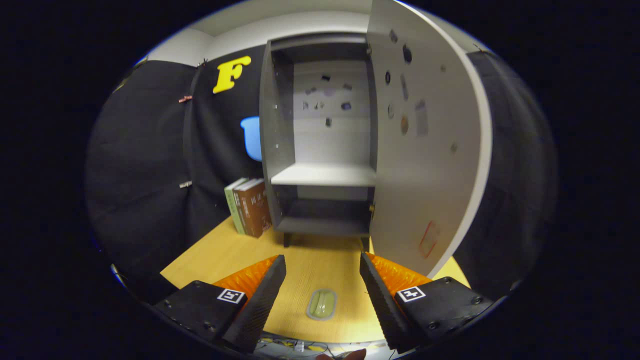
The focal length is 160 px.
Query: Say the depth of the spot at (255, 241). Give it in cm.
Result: roughly 65.1 centimetres
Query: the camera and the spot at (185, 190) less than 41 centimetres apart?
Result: no
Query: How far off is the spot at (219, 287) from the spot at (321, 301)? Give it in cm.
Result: roughly 43.9 centimetres
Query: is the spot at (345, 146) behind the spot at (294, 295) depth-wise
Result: yes
